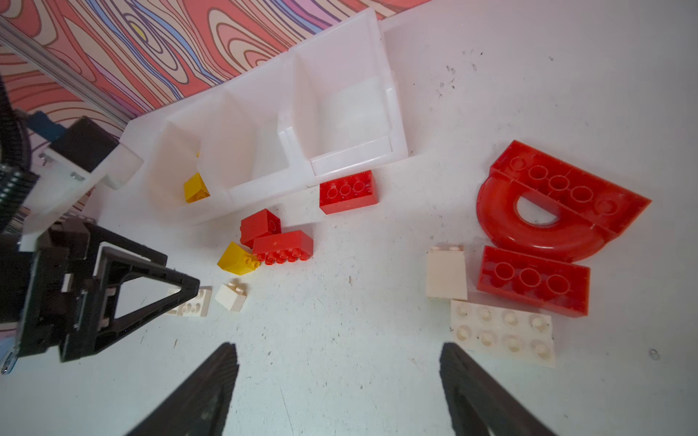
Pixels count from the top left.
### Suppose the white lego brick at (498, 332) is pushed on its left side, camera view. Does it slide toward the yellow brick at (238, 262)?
No

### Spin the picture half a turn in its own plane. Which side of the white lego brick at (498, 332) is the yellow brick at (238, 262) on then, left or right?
Right

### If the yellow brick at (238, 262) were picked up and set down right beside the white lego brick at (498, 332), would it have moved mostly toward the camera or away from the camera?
Toward the camera

